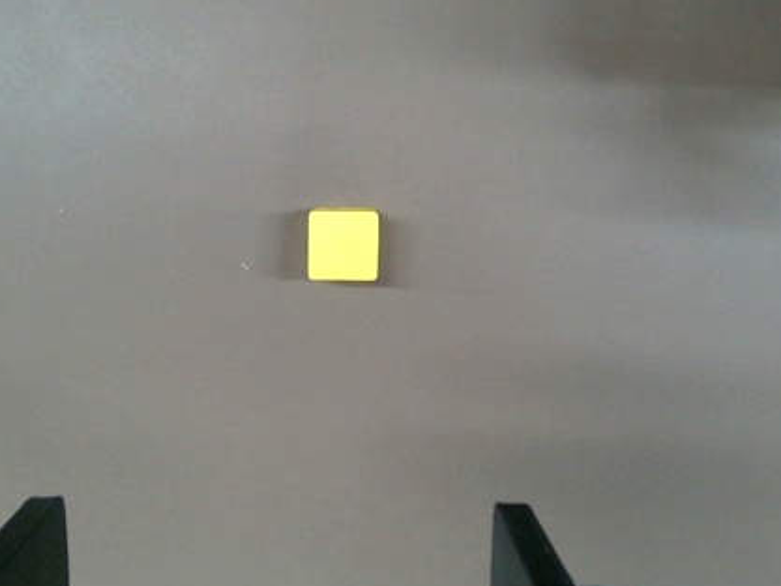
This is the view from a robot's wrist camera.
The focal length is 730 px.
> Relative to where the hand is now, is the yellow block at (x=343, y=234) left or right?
The answer is right.
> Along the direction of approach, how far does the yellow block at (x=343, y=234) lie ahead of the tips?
Something like 358 millimeters.
